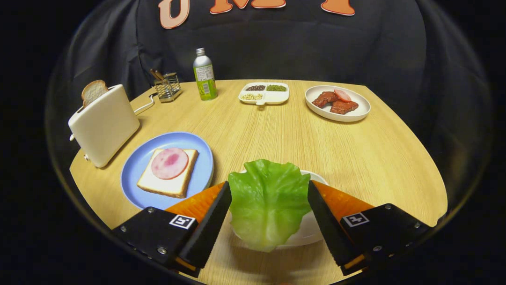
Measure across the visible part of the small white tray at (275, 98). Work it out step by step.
Actual size ≈ 16.2 cm
Edge pixels: (239, 93), (289, 93)
Apparent size = 289 - 239 = 50 px
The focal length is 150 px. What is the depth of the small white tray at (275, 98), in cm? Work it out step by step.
Distance = focal length * actual size / apparent size = 150 * 16.2 / 50 = 48.6 cm
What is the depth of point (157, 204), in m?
0.157
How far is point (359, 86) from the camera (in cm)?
61.8
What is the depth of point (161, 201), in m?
0.165
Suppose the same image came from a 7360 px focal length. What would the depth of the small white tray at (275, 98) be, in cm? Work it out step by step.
Distance = focal length * actual size / apparent size = 7360 * 16.2 / 50 = 2384.6 cm
